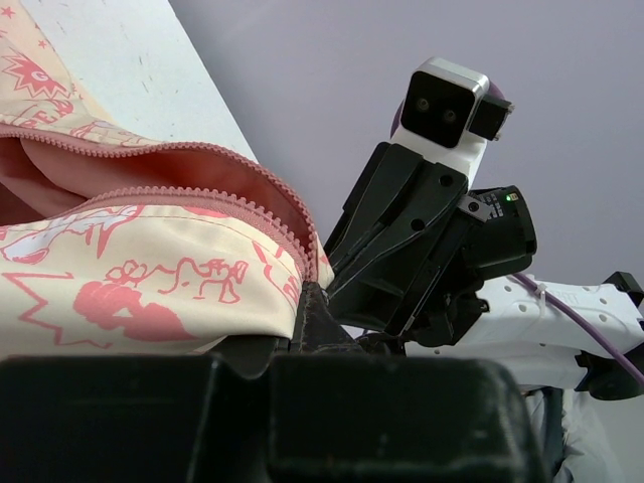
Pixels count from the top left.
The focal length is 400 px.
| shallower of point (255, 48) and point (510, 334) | point (510, 334) |
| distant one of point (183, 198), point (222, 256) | point (183, 198) |
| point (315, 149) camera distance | 72.7 centimetres |
